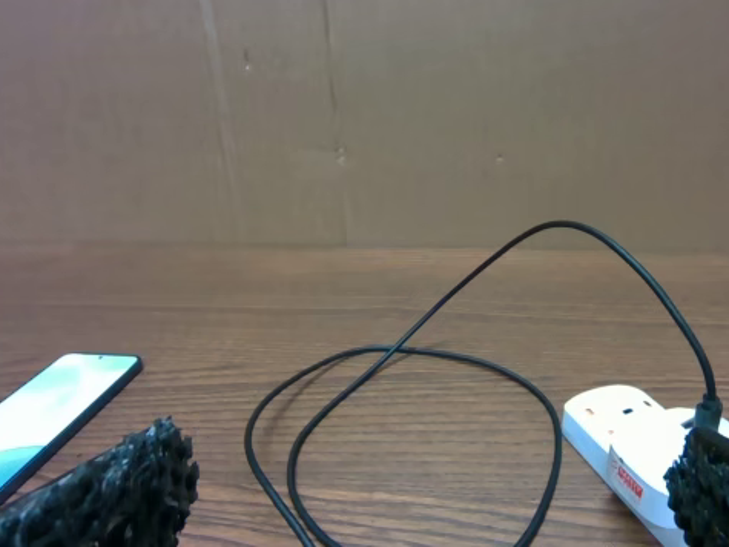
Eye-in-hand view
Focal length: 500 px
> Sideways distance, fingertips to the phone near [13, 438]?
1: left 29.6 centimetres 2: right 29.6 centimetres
1
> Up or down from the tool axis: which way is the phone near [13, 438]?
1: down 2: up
1
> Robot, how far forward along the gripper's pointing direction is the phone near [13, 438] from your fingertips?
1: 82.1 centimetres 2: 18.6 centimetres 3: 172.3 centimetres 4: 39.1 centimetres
2
